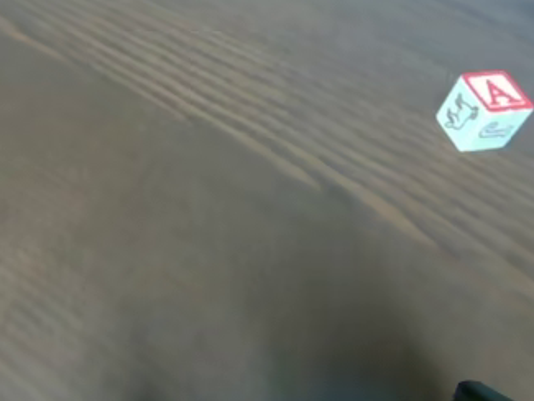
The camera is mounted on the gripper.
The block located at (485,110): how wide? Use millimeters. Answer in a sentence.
The width across the block located at (485,110) works out to 44 mm.
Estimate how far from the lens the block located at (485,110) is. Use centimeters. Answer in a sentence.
The block located at (485,110) is at a depth of 27.2 cm.
